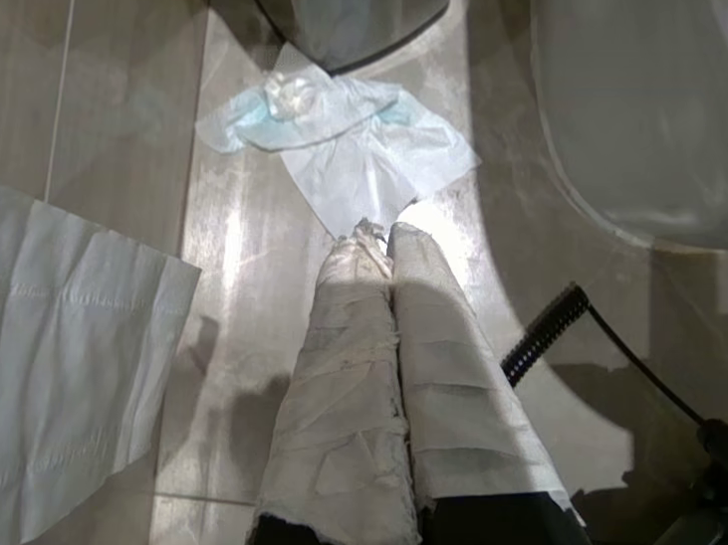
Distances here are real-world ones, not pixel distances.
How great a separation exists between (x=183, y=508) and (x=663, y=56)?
1.816 ft

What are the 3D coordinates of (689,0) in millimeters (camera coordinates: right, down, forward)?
(178, -149, 364)

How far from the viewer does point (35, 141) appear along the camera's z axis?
13.73 inches

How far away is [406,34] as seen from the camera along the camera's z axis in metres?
0.649

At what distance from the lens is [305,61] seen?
2.075 feet

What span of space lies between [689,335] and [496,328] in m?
0.182

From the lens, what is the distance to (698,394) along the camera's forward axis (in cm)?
62.8

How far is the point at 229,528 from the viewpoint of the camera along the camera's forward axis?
23.97 inches

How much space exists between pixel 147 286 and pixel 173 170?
0.367m

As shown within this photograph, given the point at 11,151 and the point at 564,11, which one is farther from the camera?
the point at 564,11

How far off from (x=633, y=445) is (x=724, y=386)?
4.07 inches

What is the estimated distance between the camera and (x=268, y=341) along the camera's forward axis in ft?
2.066

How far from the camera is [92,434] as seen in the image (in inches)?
8.95

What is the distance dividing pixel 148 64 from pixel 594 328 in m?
0.473

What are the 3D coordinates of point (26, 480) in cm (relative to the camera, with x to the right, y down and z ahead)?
(-10.0, 6.2, 18.2)

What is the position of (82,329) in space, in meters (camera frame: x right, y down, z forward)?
(-0.092, 0.019, 0.205)

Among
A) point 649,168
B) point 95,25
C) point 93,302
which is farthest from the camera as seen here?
point 649,168

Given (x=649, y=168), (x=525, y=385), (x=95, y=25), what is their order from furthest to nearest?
(x=525, y=385) → (x=649, y=168) → (x=95, y=25)

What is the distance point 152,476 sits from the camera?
60.3cm

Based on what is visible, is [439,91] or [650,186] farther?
[439,91]

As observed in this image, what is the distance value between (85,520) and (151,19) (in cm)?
39.4

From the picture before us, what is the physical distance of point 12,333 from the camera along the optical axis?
164 millimetres

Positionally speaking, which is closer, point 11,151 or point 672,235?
point 11,151
